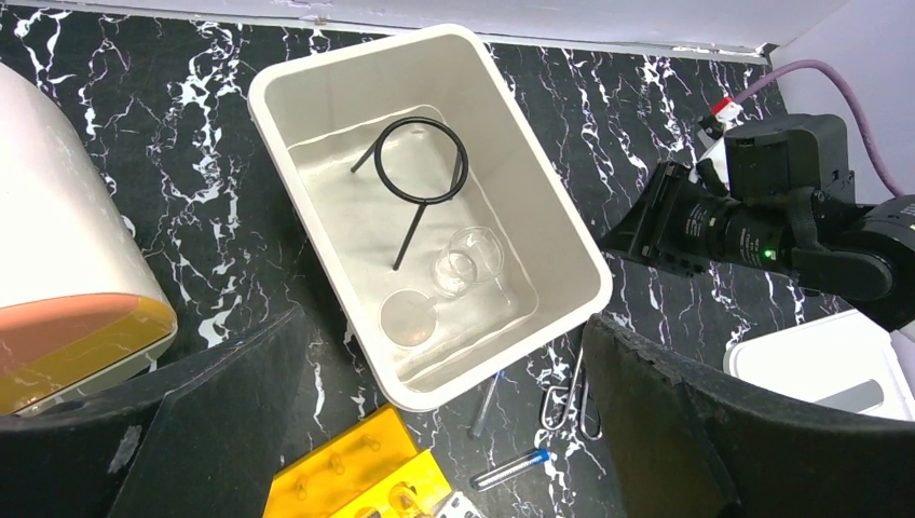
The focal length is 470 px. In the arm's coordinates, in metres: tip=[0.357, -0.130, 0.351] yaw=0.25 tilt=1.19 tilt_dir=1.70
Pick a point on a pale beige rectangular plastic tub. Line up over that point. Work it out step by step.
Pale beige rectangular plastic tub: at (325, 97)
Going straight down, the gripper lands at: (365, 366)
Error right in the picture ≈ -0.045 m
Error up in the picture ≈ 0.235 m
Picture right, in the arm's axes = (cos(yaw), sin(yaw)) = (cos(0.25), sin(0.25)) = (0.969, 0.247)
Picture up, in the arm's axes = (-sin(yaw), cos(yaw)) = (-0.247, 0.969)
Move = error right * picture right + error up * picture up = -0.045 * (0.969, 0.247) + 0.235 * (-0.247, 0.969) = (-0.102, 0.217) m
New position = tip + move = (0.357, -0.130) + (-0.102, 0.217) = (0.255, 0.087) m
Length of the move = sqrt((-0.102)^2 + 0.217^2) = 0.240 m
Lined up already (within 0.02 m)? 0.240 >= 0.02, so no
